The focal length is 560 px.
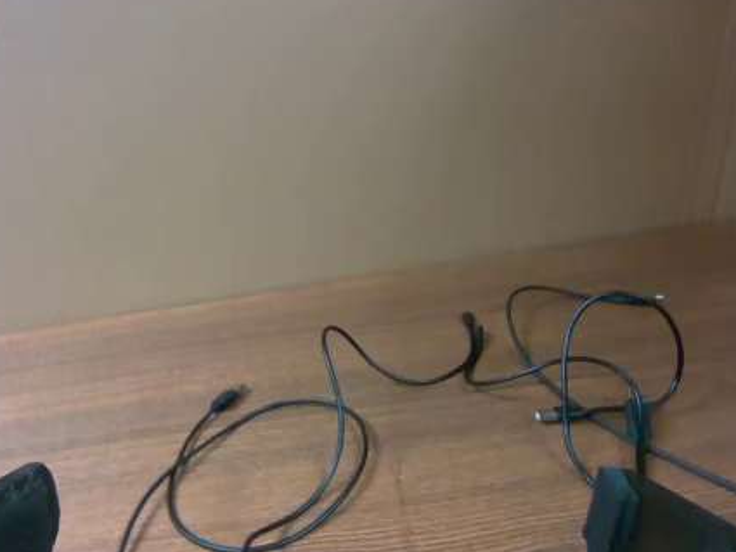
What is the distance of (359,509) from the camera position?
1.082 ft

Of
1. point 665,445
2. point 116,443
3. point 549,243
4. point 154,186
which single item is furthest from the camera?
point 549,243

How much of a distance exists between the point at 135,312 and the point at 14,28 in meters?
0.298

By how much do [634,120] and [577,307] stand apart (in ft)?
0.778

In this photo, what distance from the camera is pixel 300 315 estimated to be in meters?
0.562

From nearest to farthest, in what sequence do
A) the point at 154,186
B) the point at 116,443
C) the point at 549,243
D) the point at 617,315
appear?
1. the point at 116,443
2. the point at 617,315
3. the point at 154,186
4. the point at 549,243

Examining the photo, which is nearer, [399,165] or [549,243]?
[399,165]

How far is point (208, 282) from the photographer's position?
61.7cm

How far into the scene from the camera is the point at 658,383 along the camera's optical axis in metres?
0.412

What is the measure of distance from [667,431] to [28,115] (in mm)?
593

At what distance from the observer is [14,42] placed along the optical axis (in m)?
0.489

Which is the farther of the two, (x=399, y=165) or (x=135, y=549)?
(x=399, y=165)

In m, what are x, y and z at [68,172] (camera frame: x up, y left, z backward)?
(0.104, 0.300, -0.544)

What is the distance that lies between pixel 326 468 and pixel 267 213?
31.3 cm

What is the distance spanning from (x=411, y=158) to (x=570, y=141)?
174mm

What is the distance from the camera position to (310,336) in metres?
0.523

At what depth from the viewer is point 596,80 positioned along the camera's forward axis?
0.596 meters

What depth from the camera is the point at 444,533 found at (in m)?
0.308

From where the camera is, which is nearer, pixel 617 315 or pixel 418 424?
pixel 418 424

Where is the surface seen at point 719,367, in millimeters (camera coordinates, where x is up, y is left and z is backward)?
(-67, -256, -422)

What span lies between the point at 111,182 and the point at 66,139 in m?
0.057

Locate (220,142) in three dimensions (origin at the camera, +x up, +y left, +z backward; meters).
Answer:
(0.134, 0.148, -0.557)

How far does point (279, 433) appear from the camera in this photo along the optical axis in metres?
0.400
